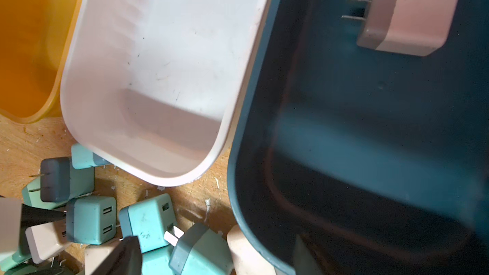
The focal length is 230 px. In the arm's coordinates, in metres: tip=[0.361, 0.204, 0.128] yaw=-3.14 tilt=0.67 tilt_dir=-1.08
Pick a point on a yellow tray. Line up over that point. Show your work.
Yellow tray: at (14, 41)
Where the gripper would land: (248, 213)
Offset right in the picture ≈ -0.314 m
Offset up in the picture ≈ 0.162 m
Picture right, in the arm's axes = (cos(yaw), sin(yaw)) = (cos(-3.14), sin(-3.14)) = (-1.000, -0.002)
Picture up, in the arm's axes = (-sin(yaw), cos(yaw)) = (0.002, -1.000)
Move = offset right · picture right + offset up · picture up = -0.314 · (-1.000, -0.002) + 0.162 · (0.002, -1.000) = (0.314, -0.161) m
Goal = tip + move = (0.361, 0.204) + (0.314, -0.161) = (0.675, 0.043) m
Length of the move = √(0.314² + (-0.161)²) = 0.353 m
Lined up before moving (within 0.02 m)? 0.353 ≥ 0.02, so no
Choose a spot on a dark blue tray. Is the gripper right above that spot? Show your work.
Dark blue tray: at (358, 137)
Where the gripper would land: (248, 213)
Offset right in the picture ≈ 0.073 m
Offset up in the picture ≈ 0.046 m
Picture right, in the arm's axes = (cos(yaw), sin(yaw)) = (cos(-3.14), sin(-3.14)) = (-1.000, -0.002)
Picture up, in the arm's axes = (-sin(yaw), cos(yaw)) = (0.002, -1.000)
Move = offset right · picture right + offset up · picture up = 0.073 · (-1.000, -0.002) + 0.046 · (0.002, -1.000) = (-0.073, -0.046) m
Goal = tip + move = (0.361, 0.204) + (-0.073, -0.046) = (0.288, 0.158) m
Length of the move = √((-0.073)² + (-0.046)²) = 0.086 m
Lined up (within 0.02 m)? 0.086 ≥ 0.02, so no
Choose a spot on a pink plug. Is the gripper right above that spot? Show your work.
Pink plug: at (407, 14)
Where the gripper would land: (248, 213)
Offset right in the picture ≈ 0.099 m
Offset up in the picture ≈ 0.119 m
Picture right, in the arm's axes = (cos(yaw), sin(yaw)) = (cos(-3.14), sin(-3.14)) = (-1.000, -0.002)
Picture up, in the arm's axes = (-sin(yaw), cos(yaw)) = (0.002, -1.000)
Move = offset right · picture right + offset up · picture up = 0.099 · (-1.000, -0.002) + 0.119 · (0.002, -1.000) = (-0.099, -0.119) m
Goal = tip + move = (0.361, 0.204) + (-0.099, -0.119) = (0.262, 0.085) m
Length of the move = √((-0.099)² + (-0.119)²) = 0.155 m
Lined up (within 0.02 m)? 0.155 ≥ 0.02, so no
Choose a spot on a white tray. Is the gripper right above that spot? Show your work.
White tray: at (162, 41)
Where the gripper would land: (248, 213)
Offset right in the picture ≈ -0.107 m
Offset up in the picture ≈ 0.143 m
Picture right, in the arm's axes = (cos(yaw), sin(yaw)) = (cos(-3.14), sin(-3.14)) = (-1.000, -0.002)
Picture up, in the arm's axes = (-sin(yaw), cos(yaw)) = (0.002, -1.000)
Move = offset right · picture right + offset up · picture up = -0.107 · (-1.000, -0.002) + 0.143 · (0.002, -1.000) = (0.107, -0.143) m
Goal = tip + move = (0.361, 0.204) + (0.107, -0.143) = (0.468, 0.061) m
Length of the move = √(0.107² + (-0.143)²) = 0.179 m
Lined up (within 0.02 m)? 0.179 ≥ 0.02, so no
